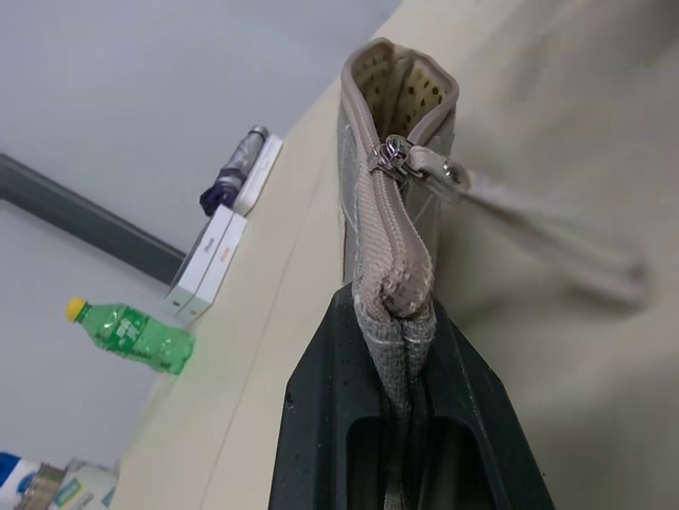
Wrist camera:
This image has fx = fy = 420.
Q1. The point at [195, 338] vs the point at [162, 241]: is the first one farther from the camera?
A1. no

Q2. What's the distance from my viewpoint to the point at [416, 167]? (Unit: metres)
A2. roughly 0.086 meters

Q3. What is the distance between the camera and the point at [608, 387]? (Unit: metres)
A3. roughly 0.104 meters

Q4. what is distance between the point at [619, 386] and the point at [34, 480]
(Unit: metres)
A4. roughly 0.565 meters

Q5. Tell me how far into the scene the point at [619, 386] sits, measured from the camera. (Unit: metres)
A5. roughly 0.102 meters

